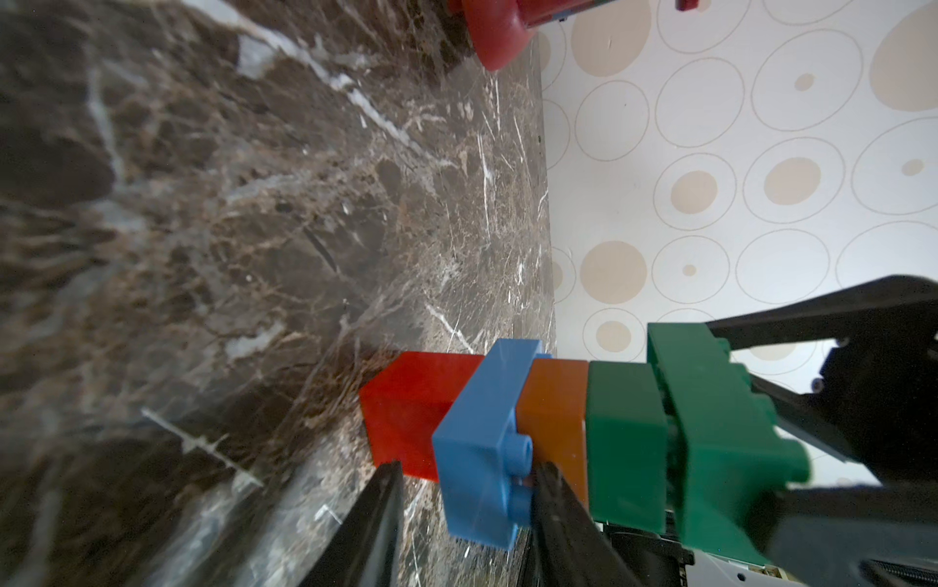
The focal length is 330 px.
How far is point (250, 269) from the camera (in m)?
0.084
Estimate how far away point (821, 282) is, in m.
0.471
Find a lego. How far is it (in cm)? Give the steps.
Location: (483, 453)
Endpoints: (432, 438), (532, 445)
Size in the image = √((532 - 432)² + (445 - 438)²) = 100 px
Physical size ≈ 2.6 cm
Depth = focal length × physical size / size in the image = 330 × 2.6 / 100 = 8.6 cm
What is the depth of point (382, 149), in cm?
13.3
